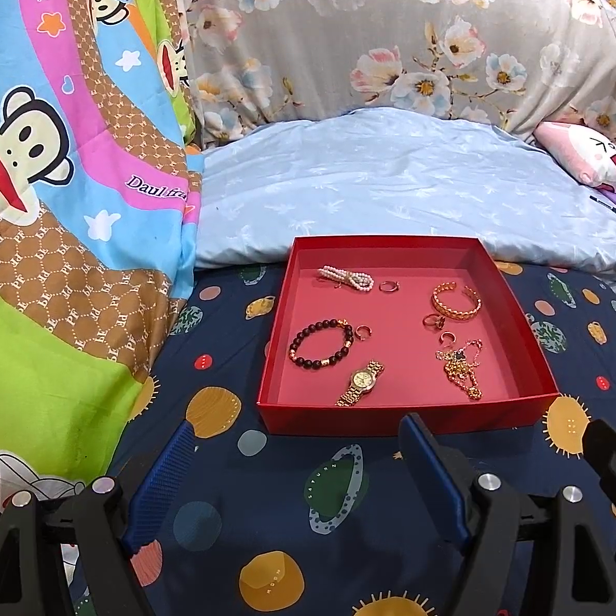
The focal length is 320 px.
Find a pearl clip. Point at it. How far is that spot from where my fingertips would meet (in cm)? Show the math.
Where the fingertips would meet: at (293, 415), depth ≈ 13.1 cm
Pearl clip: at (346, 277), depth ≈ 37.4 cm
Ahead = object depth − fingertip depth = 37.4 − 13.1 = 24.3 cm
Right of the fingertips ≈ 6.3 cm
Down from the fingertips ≈ -9.9 cm
Straight-line distance = √(ahead² + right² + down²) = √(24.3² + 6.3² + (-9.9)²) = 27.0 cm
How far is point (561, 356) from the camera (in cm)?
25.8
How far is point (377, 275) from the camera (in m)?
0.384
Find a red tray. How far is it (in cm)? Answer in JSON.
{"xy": [372, 420], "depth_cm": 22.0}
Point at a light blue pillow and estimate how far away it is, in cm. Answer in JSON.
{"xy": [398, 182], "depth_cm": 52.4}
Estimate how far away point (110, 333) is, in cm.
30.1
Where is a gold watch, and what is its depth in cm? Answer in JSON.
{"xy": [360, 383], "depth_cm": 27.1}
